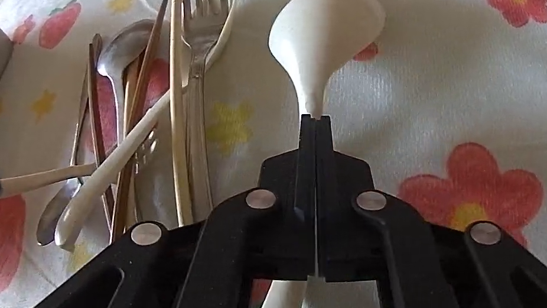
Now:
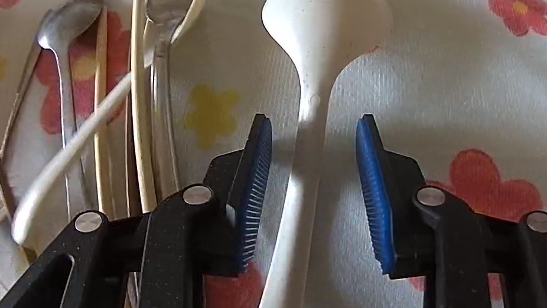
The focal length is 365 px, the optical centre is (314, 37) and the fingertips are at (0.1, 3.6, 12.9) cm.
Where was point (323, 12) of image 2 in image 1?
[315, 27]
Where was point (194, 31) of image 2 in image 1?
[224, 53]
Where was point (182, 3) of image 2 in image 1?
[214, 29]
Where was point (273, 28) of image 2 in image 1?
[274, 47]
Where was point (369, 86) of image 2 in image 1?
[369, 90]
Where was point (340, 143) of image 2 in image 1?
[344, 144]
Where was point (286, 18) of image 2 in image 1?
[284, 36]
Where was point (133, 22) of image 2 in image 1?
[171, 45]
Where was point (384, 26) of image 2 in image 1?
[375, 33]
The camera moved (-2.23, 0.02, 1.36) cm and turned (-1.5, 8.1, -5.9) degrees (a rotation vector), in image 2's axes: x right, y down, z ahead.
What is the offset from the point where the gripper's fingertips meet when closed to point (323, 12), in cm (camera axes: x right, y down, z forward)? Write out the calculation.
Match in image 1: (315, 27)
Lens distortion: small
Without the rotation = (315, 27) rotated by (1.5, -8.1, 5.9) degrees = (265, 15)
Parallax in x = 265 − 323 = -58 px
Pixels from centre = 265 − 314 = -49 px
Depth = (focal length × move right − pixels from centre × move ahead) / parallax = (365 × (-2.23) − (-49) × 1.36) / (-58) = (-813.95 − (-66.64)) / (-58) = -747.31 / (-58) = 12.9 cm
Right of the camera = (x − centre x) × depth / focal length = (323 − 314) × 12.9 / 365 = 0.3 cm
Down from the camera = (y − centre y) × depth / focal length = (12 − 37) × 12.9 / 365 = -0.9 cm
Offset = (right, down, depth) − fingertips = (0.3, -0.9, 12.9) − (0.1, 3.6, 12.9) = (0.2, -4.5, 0.0) cm
Would the fingertips close on that exact spot? no
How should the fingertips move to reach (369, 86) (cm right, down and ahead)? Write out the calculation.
Match in image 1: (369, 90)
Lens distortion: small
Without the rotation = (369, 90) rotated by (1.5, -8.1, 5.9) degrees = (312, 82)
Parallax in x = 312 − 369 = -57 px
Pixels from centre = 312 − 314 = -2 px
Depth = (focal length × move right − pixels from centre × move ahead) / parallax = (365 × (-2.23) − (-2) × 1.36) / (-57) = (-813.95 − (-2.72)) / (-57) = -811.23 / (-57) = 14.2 cm
Right of the camera = (x − centre x) × depth / focal length = (369 − 314) × 14.2 / 365 = 2.1 cm
Down from the camera = (y − centre y) × depth / focal length = (86 − 37) × 14.2 / 365 = 1.9 cm
Offset = (right, down, depth) − fingertips = (2.1, 1.9, 14.2) − (0.1, 3.6, 12.9) = (2.0, -1.7, 1.3) cm
Would the fingertips close on that exact spot? no
